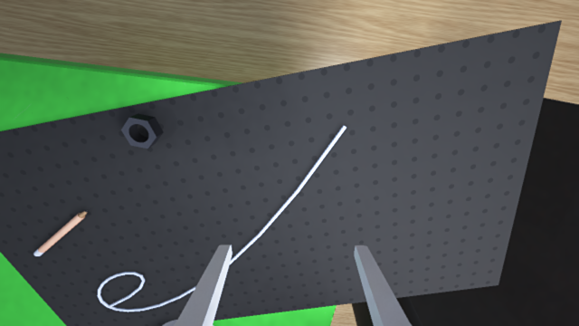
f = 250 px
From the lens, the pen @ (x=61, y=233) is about 267 millimeters away.
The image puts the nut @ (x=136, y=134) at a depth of 222 millimeters.
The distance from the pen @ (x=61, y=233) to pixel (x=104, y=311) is 140 millimeters.
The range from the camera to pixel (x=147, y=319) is 339 millimeters.
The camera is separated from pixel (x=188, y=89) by 213 millimeters.
